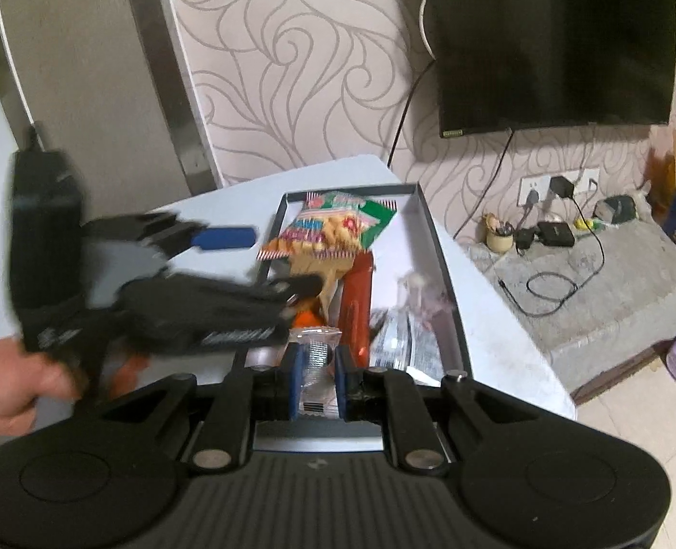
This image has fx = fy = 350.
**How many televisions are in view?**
Just one.

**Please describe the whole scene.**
A dark-rimmed tray holding several packaged snacks sits on a white table, with black gripper parts in the foreground and a hand at the left. Behind it, a wall with a swirling pattern has a dark screen mounted on it. On the right, cables and a few small items lie on a low grey ledge above a tiled floor.

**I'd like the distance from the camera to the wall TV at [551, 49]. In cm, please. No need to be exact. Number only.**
55

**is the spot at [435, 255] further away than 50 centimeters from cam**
No.

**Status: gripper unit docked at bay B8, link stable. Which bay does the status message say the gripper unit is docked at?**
It is docked at bay B8.

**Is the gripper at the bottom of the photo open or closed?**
The gripper is open, with a gap between its two fingers.

